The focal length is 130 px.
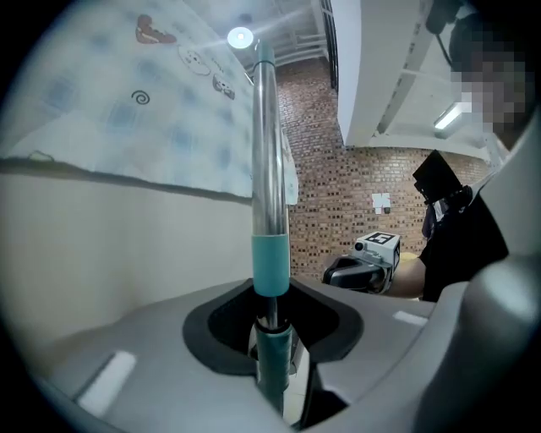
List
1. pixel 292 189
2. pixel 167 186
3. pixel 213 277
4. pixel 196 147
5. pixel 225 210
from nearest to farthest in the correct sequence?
pixel 167 186, pixel 196 147, pixel 213 277, pixel 225 210, pixel 292 189

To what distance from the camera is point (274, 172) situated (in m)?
0.09

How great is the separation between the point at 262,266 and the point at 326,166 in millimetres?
2174

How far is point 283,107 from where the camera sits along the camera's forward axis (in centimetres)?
215.0

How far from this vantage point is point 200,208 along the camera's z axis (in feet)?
0.54

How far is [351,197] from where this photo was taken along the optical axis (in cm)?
173.7

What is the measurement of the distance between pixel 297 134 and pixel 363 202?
161.9 cm

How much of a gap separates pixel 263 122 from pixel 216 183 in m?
0.12

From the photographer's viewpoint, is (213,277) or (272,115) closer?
(272,115)

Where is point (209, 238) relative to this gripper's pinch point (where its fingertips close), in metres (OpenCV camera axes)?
(-0.098, -0.018, 0.065)

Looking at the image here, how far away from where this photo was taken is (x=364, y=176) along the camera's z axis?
1.65 m

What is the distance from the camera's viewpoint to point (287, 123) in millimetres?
2123

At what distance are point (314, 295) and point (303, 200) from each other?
203.6 cm

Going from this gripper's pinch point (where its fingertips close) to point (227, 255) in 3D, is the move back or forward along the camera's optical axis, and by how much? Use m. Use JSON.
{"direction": "forward", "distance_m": 0.097}

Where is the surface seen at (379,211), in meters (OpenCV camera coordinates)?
(1.641, -0.065, 1.579)

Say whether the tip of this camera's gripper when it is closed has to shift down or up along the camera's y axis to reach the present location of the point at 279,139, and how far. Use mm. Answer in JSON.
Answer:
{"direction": "up", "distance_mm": 113}

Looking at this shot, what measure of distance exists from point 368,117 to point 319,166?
1001mm

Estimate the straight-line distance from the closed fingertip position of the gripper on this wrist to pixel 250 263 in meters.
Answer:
0.18

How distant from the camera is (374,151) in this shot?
1564 millimetres

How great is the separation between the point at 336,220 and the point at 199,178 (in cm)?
200.5

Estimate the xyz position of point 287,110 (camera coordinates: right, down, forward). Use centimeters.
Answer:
(34.9, -211.2, 211.8)

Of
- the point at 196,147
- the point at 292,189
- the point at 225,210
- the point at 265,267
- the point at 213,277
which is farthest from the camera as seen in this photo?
the point at 292,189

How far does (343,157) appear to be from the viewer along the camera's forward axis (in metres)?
1.77

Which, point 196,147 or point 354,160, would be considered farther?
point 354,160

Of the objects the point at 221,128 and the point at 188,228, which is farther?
the point at 221,128

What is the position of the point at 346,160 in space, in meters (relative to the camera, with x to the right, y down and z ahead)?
(1.202, -0.875, 1.755)

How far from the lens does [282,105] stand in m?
2.16
